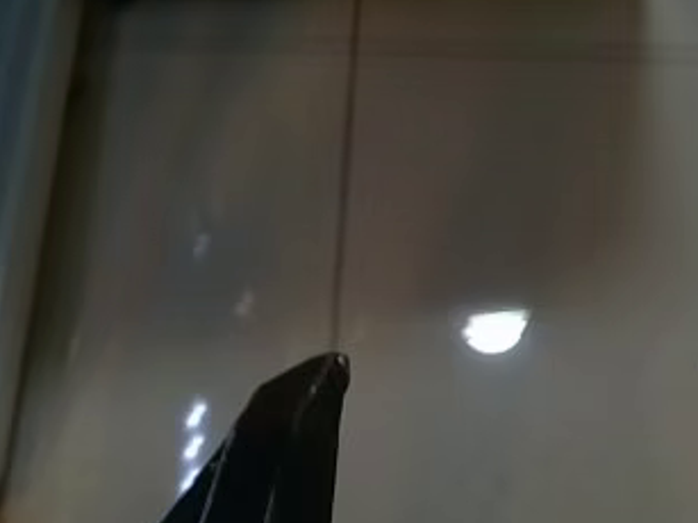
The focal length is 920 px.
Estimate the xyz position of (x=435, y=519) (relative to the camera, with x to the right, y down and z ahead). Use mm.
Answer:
(60, 177, 642)

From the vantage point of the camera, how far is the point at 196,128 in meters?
0.805

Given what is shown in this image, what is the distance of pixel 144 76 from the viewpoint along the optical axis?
0.828 m

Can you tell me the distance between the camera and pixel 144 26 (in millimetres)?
849

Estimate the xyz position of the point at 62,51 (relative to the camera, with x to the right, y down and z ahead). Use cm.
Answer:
(-23.2, -17.2, 77.3)

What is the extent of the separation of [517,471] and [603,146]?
292 millimetres

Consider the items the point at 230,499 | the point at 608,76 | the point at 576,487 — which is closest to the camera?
the point at 230,499

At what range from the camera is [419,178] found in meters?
0.774

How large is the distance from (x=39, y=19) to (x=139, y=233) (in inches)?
7.13

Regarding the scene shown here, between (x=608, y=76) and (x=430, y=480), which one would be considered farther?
(x=608, y=76)

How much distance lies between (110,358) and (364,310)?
0.631 feet

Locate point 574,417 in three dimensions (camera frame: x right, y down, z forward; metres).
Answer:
(0.165, 0.114, 0.669)

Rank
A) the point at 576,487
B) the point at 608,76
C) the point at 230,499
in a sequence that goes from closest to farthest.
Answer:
the point at 230,499 → the point at 576,487 → the point at 608,76

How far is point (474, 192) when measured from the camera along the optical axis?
766mm

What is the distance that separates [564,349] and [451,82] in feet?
0.857

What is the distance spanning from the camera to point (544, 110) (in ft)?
2.589

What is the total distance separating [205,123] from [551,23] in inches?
12.65

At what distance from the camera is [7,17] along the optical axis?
0.684 m

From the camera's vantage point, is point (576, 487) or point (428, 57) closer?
point (576, 487)

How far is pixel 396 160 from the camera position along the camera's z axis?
0.783 m

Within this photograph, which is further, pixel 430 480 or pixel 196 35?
pixel 196 35

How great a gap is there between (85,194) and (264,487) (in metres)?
0.732

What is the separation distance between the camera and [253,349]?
71.5cm
